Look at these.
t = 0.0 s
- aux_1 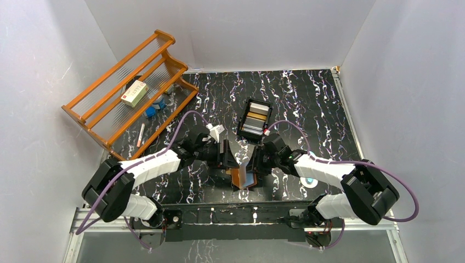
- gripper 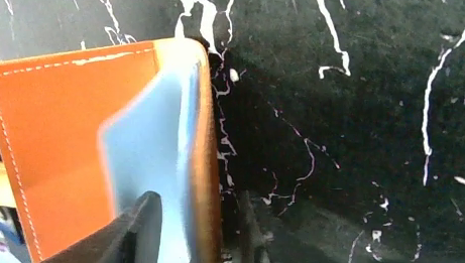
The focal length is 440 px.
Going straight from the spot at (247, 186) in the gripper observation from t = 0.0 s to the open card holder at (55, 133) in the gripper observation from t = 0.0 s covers 75 mm.
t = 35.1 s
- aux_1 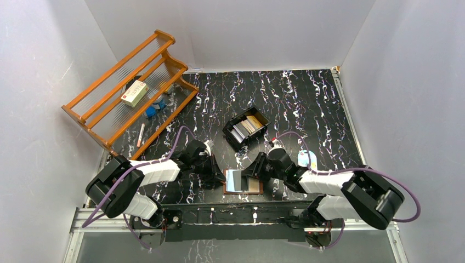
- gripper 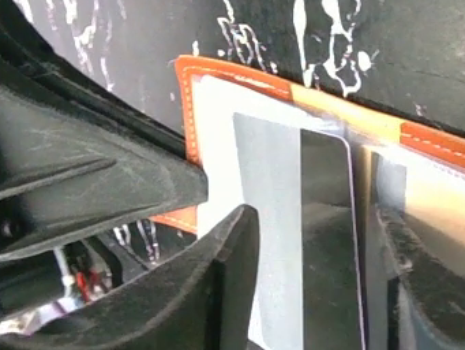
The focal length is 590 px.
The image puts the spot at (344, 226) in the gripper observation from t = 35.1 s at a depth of 158 mm.
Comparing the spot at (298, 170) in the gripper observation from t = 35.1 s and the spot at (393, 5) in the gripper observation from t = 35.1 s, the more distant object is the spot at (298, 170) in the gripper observation from t = 35.1 s.
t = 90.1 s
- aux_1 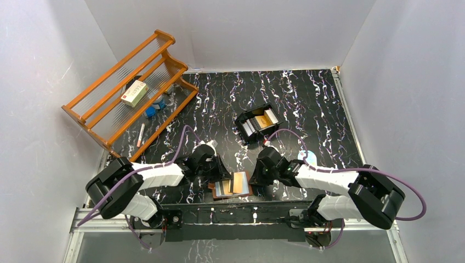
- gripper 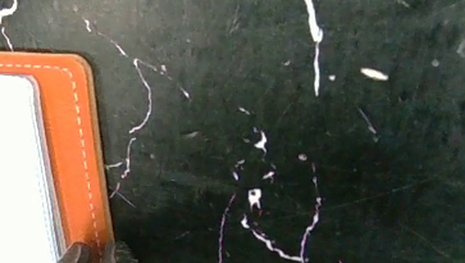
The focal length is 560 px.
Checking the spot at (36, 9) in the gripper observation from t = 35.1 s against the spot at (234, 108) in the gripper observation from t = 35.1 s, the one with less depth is the spot at (234, 108) in the gripper observation from t = 35.1 s.
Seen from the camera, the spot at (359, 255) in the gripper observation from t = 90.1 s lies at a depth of 120 mm.
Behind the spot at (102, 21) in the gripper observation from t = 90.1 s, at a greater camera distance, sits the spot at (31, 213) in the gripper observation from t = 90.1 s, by 21 mm.
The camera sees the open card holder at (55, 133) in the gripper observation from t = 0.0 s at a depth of 146 mm.
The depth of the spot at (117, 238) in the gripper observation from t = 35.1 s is 397 mm.
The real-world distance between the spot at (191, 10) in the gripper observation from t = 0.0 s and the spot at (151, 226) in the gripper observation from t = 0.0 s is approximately 77 mm.
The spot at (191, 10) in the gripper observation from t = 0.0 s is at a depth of 157 mm.
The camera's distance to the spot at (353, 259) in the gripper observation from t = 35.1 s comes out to 158 mm.
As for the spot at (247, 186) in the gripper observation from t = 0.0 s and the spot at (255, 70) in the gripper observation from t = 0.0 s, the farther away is the spot at (247, 186) in the gripper observation from t = 0.0 s.
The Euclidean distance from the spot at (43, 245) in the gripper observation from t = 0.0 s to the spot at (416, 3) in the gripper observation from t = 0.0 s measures 145 mm.
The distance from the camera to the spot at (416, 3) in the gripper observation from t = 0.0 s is 110 mm.
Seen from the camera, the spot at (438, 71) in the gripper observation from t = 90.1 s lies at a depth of 102 mm.
